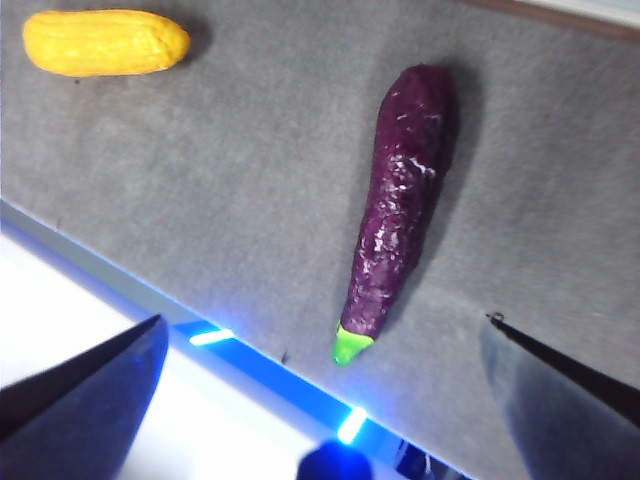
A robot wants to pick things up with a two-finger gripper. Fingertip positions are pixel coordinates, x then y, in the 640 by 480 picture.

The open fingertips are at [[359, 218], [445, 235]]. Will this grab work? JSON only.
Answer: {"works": true}

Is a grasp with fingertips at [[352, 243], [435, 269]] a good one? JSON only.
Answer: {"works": true}

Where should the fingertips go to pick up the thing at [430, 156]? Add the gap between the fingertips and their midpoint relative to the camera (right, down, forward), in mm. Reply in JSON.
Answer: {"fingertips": [[353, 220], [449, 243]], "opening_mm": 55, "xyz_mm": [40, -4, 251]}

